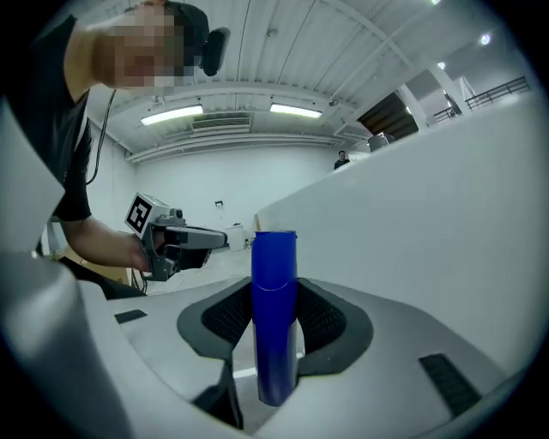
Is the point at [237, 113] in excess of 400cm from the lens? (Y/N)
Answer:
N.
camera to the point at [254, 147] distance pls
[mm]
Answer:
3352mm.
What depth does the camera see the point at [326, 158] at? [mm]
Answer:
3936mm.
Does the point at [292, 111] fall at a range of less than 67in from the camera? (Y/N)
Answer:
N.
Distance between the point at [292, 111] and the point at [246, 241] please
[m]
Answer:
3.05m.
